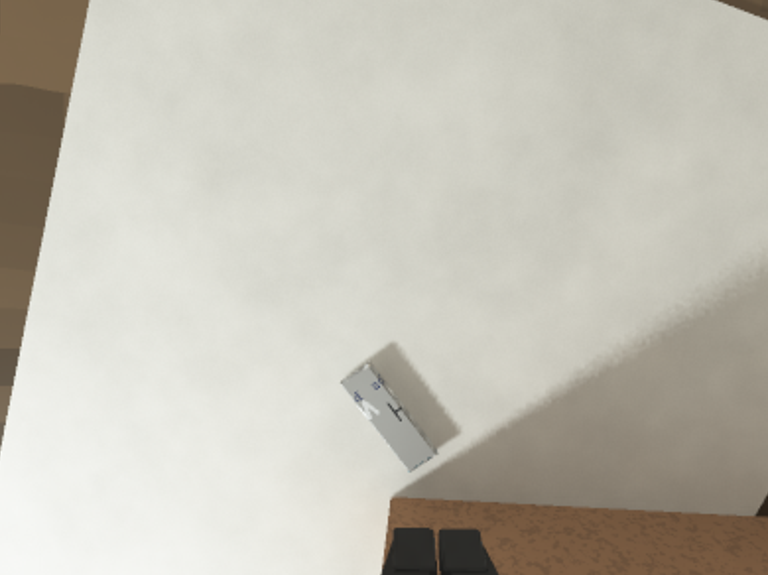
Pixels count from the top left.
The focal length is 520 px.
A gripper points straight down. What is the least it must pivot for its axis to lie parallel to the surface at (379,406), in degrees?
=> 90
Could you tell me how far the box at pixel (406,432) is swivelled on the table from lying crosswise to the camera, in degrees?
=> 54
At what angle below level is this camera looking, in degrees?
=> 81
